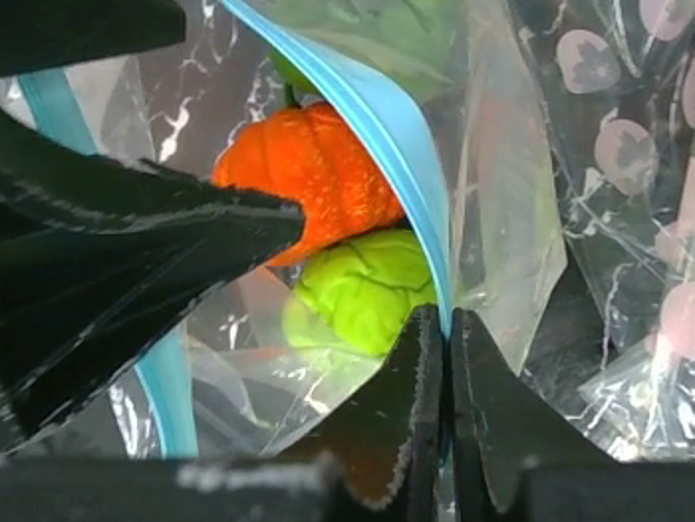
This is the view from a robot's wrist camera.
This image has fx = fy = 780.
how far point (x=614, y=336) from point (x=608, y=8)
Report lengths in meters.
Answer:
0.132
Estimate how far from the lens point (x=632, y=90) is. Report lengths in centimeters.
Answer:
25.4
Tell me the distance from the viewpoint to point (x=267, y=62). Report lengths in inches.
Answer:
14.9
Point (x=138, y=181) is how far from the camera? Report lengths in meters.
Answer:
0.147
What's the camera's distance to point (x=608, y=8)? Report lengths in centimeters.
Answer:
25.6
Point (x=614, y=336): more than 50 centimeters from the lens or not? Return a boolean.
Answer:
False
